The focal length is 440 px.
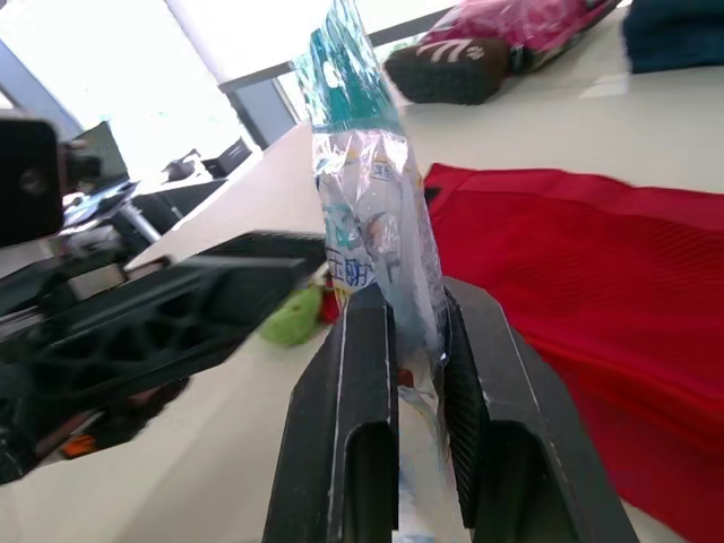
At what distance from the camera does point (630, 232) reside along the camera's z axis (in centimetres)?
25.0

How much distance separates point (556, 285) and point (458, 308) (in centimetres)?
19.3

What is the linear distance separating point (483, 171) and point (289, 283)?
0.935 ft

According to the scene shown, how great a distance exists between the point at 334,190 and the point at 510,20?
1.584 feet

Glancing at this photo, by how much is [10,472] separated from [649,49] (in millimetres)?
495

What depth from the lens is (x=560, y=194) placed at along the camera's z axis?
30.1 cm

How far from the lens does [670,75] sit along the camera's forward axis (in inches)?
14.65

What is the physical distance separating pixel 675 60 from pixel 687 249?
0.24m

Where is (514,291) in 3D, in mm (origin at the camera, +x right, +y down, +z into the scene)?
(87, 11, 256)

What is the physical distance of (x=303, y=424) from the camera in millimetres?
61

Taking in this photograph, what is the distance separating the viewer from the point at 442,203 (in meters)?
0.36

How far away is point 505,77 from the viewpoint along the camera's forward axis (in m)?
0.48

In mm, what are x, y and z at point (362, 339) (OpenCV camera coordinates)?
(0, 10, 68)

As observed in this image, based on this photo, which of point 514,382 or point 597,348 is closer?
point 514,382

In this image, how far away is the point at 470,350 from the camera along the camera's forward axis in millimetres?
67

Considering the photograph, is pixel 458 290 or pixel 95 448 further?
pixel 95 448

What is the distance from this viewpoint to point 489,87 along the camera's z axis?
0.46 metres

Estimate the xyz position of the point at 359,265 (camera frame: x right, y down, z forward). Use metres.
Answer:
(-0.001, -0.001, 0.087)

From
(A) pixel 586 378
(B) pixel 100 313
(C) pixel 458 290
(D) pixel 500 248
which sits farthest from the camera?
(D) pixel 500 248

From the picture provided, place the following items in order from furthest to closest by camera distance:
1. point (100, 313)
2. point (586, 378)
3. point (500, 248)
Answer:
point (500, 248), point (586, 378), point (100, 313)

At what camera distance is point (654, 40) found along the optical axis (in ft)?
1.22

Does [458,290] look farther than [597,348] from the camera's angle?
No

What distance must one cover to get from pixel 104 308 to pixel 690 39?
0.46 metres
